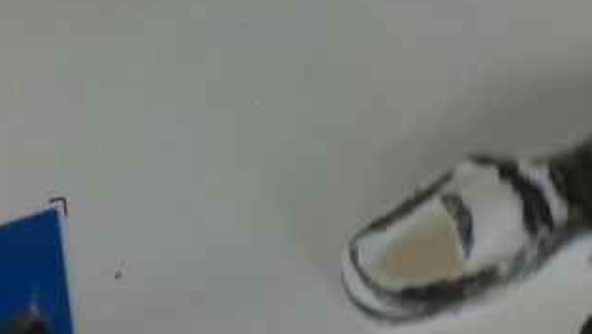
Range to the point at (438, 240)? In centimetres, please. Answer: Roughly 30.0 centimetres from the viewpoint.
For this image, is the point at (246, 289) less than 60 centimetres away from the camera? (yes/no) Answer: Yes
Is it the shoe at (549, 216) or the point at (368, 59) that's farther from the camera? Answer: The point at (368, 59) is further.
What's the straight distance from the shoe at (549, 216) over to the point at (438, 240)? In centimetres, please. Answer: ~3.8 centimetres
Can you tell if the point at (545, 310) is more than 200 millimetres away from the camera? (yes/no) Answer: Yes
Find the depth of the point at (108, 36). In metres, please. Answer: About 0.443 metres.
